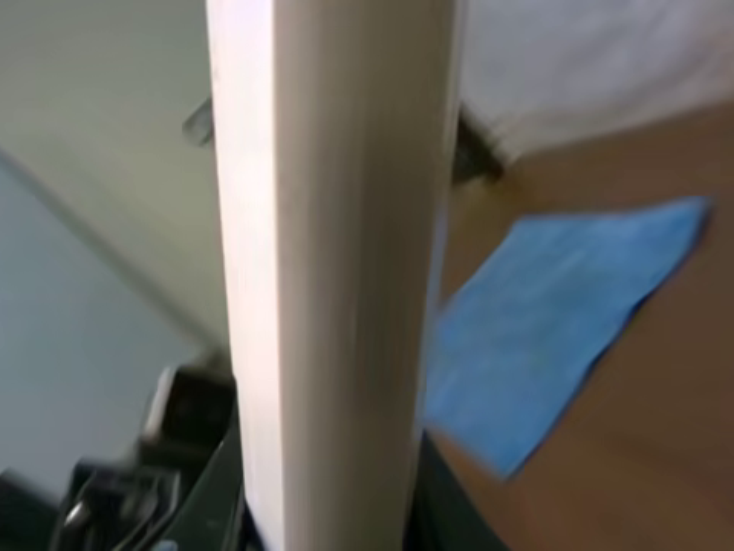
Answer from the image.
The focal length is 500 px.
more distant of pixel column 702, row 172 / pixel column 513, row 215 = Pixel column 513, row 215
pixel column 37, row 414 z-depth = 110.3cm
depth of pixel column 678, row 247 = 46.3cm
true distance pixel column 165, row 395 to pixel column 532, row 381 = 34.0cm
